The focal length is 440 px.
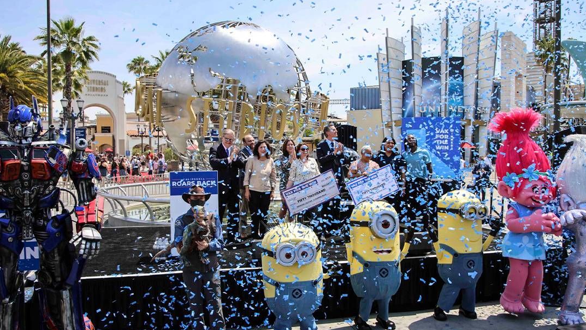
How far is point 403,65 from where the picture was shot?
71.6ft

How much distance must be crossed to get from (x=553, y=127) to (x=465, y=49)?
479 centimetres

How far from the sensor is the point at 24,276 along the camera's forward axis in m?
3.67

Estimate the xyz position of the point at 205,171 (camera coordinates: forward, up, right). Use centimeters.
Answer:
(535, -8, -107)

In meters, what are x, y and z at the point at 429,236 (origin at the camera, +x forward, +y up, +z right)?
(6.18, -1.01, 1.92)

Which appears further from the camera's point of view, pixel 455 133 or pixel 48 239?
pixel 455 133

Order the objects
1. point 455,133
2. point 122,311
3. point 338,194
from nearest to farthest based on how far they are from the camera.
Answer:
point 122,311 < point 338,194 < point 455,133

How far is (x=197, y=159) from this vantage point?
7.49 meters

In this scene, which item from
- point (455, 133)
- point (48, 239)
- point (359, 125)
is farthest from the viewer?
point (359, 125)

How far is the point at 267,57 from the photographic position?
7108 millimetres

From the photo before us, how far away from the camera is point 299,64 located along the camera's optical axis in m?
7.67

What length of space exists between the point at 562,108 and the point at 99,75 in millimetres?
31777

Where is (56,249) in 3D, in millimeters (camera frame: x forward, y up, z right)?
(3477, -676, -1895)

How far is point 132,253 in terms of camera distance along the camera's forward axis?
18.3 ft

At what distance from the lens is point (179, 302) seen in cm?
447

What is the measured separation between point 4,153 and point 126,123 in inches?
2139

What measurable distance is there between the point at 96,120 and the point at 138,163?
3156cm

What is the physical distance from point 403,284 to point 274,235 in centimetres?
194

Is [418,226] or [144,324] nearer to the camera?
[144,324]

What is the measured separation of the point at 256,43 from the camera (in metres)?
7.10

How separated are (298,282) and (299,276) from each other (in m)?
0.06

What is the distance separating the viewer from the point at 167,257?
5311 mm

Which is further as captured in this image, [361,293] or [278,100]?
[278,100]
